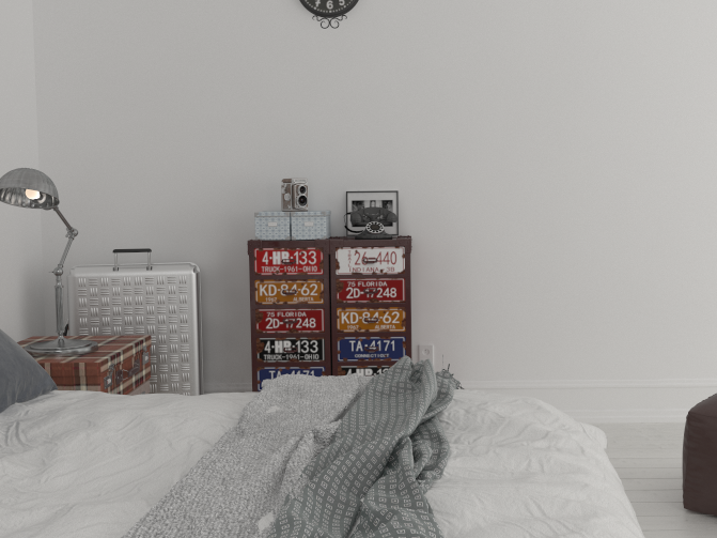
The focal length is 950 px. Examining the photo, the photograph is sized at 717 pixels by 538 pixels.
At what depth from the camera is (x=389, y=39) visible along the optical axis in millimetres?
4564

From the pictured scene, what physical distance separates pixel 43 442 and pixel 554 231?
2.86m

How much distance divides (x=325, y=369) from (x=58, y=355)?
129 centimetres

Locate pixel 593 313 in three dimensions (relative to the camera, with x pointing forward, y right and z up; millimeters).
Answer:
(4610, 1155, -220)

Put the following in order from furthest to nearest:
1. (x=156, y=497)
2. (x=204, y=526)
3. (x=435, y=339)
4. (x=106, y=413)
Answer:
(x=435, y=339) → (x=106, y=413) → (x=156, y=497) → (x=204, y=526)

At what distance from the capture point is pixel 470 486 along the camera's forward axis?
1.96 m

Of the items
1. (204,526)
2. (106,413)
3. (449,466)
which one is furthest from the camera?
(106,413)

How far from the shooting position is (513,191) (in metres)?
4.59

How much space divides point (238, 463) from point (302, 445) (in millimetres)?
155

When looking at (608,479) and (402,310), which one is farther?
(402,310)

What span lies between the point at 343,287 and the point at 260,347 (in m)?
0.48

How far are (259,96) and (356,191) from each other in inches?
26.0

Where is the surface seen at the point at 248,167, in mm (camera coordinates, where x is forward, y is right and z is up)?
(4658, -537, 497)

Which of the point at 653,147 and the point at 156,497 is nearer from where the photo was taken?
the point at 156,497

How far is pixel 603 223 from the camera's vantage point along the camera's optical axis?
4572 mm

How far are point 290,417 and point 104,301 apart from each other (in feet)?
7.44

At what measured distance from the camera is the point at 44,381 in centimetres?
296

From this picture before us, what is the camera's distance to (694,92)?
449 centimetres

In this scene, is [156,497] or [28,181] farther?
[28,181]

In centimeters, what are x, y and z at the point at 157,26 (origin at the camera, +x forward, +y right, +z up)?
(463, -97, 118)

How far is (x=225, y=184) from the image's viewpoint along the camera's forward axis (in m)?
4.67

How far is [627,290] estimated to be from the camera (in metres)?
4.59

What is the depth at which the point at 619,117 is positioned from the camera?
4.52 meters
